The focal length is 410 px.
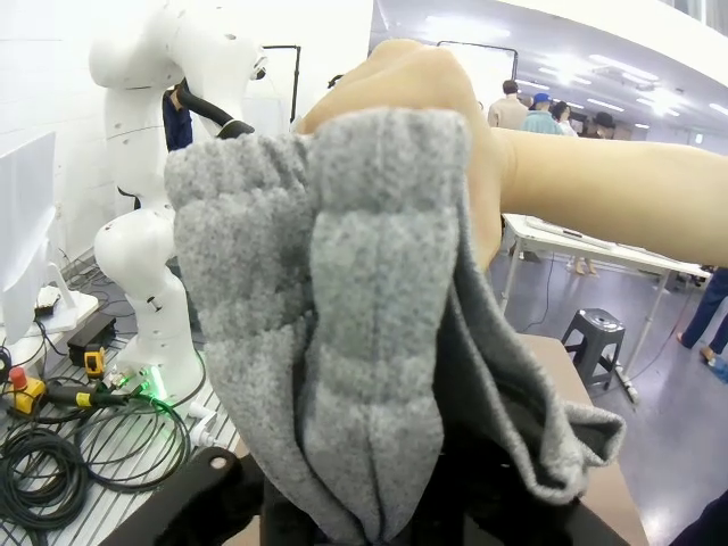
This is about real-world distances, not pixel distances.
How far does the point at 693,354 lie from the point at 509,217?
6.869 feet

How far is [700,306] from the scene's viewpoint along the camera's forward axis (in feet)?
7.83

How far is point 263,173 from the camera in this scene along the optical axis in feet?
0.20

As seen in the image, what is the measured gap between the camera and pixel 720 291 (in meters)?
2.15

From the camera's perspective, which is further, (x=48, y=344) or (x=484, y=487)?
(x=48, y=344)

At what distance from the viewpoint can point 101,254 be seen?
0.57m

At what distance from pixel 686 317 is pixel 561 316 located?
1476mm

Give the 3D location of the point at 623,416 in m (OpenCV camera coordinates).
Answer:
(1.390, 0.708, 1.826)

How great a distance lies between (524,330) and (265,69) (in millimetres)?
2384

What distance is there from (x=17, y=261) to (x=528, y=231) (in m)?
1.81

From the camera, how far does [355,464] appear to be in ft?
0.21

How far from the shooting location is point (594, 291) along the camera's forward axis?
336.2 cm

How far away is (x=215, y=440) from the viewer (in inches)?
26.29

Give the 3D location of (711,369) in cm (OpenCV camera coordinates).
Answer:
(257.2, 62.6, 222.5)

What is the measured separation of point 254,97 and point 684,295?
4.50 m

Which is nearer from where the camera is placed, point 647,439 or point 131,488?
point 131,488

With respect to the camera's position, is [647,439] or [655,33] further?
[655,33]

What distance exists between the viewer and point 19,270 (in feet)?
1.99

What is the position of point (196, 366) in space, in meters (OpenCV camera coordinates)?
(-0.348, 0.171, 0.798)

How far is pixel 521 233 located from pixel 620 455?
1169mm

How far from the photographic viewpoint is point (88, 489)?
0.52m

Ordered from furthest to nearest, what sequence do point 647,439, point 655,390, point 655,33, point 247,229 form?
1. point 655,33
2. point 655,390
3. point 647,439
4. point 247,229

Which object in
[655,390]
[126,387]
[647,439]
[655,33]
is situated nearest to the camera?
[126,387]
